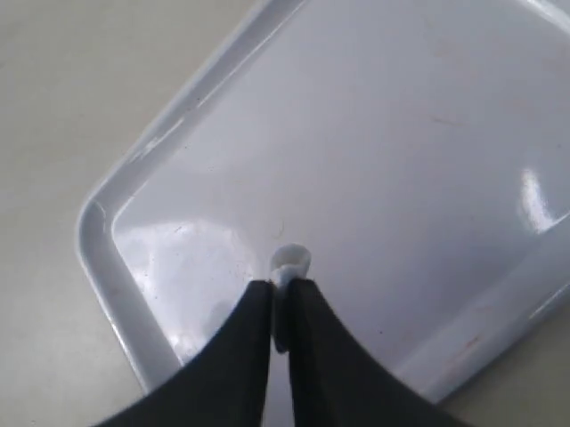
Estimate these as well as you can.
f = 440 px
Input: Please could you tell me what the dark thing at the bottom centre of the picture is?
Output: It appears to be the dark fingers of a gripper.
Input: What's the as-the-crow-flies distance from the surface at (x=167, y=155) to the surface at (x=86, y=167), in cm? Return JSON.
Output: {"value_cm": 6.9}
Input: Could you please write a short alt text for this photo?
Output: A dark gripper holds a small pale object over a shallow, light-coloured tray.
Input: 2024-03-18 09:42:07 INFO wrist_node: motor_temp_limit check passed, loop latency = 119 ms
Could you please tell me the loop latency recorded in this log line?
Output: 119 ms
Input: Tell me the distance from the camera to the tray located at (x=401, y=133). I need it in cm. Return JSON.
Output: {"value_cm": 19.8}
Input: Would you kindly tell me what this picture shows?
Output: It shows a close view from above of a shiny, whitish tray on a plain grey-beige surface, with dark gripper fingers and a small pale item at the bottom.
